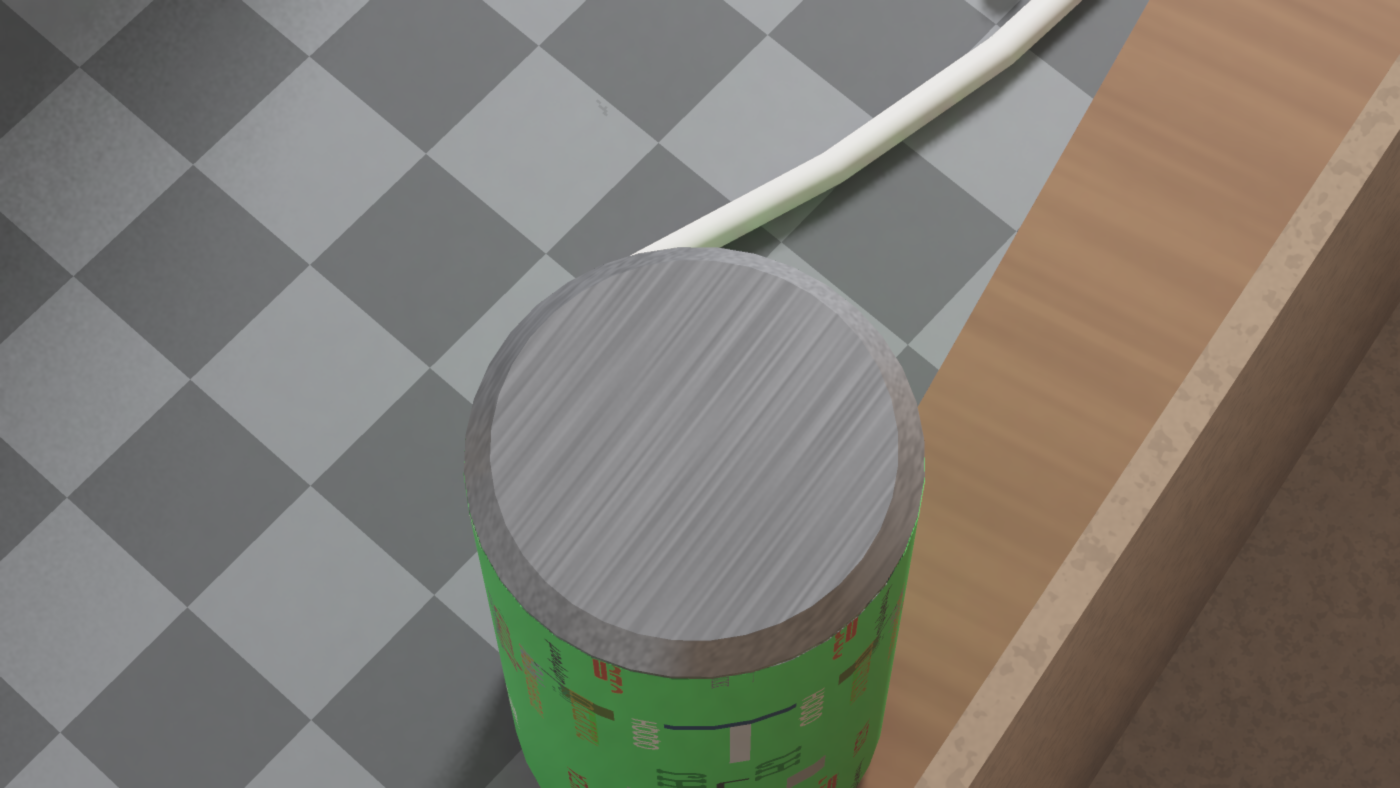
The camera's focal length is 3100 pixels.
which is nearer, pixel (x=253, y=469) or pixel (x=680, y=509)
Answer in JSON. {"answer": "pixel (x=680, y=509)"}
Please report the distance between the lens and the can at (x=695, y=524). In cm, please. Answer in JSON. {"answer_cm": 43.5}
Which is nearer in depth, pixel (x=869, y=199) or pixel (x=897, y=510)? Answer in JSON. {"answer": "pixel (x=897, y=510)"}
